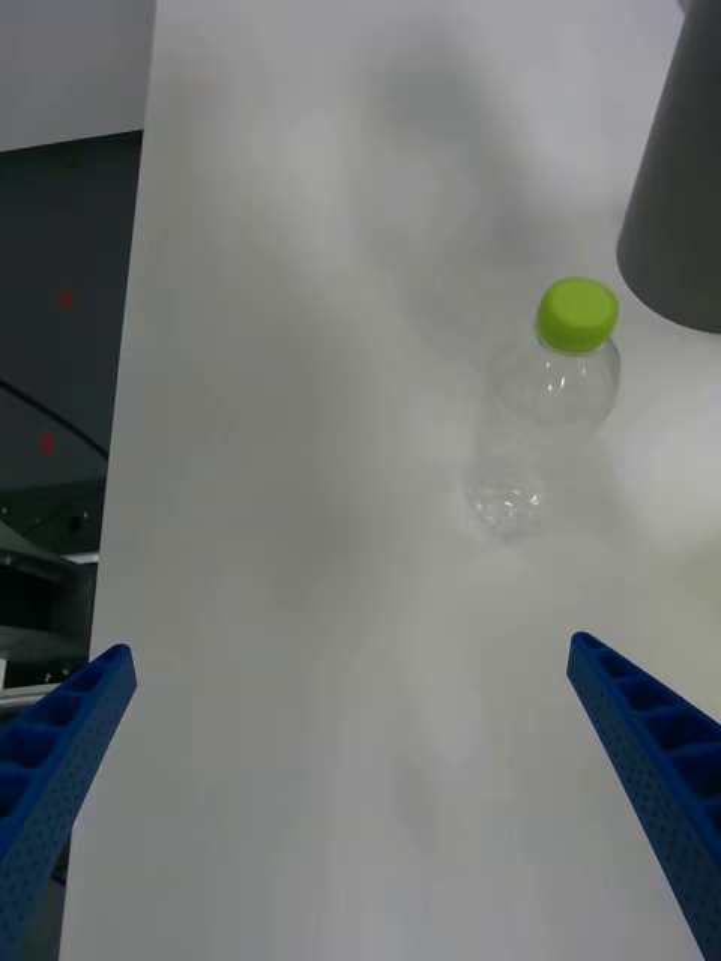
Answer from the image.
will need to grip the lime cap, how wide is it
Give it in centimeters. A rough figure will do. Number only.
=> 3
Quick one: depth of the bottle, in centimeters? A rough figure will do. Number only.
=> 27
